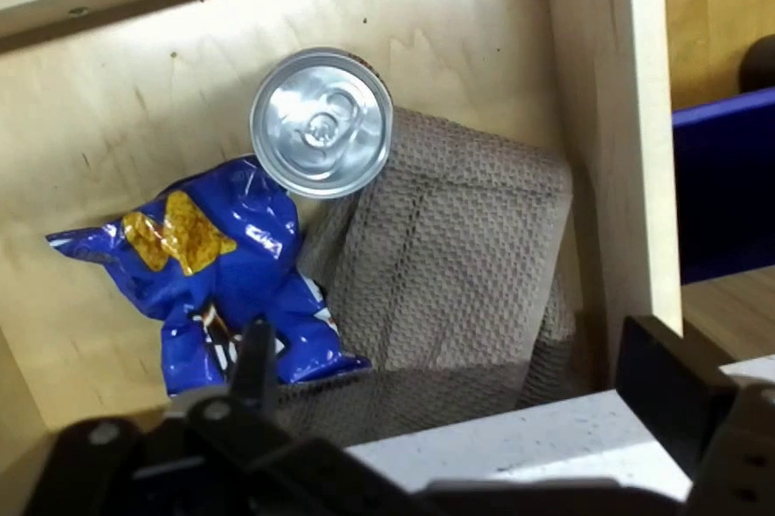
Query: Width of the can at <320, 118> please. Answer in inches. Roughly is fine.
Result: roughly 2 inches
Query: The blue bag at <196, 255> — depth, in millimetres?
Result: roughly 307 millimetres
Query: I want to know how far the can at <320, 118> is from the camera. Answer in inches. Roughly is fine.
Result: roughly 9 inches
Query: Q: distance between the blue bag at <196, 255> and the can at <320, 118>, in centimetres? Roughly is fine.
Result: roughly 10 centimetres
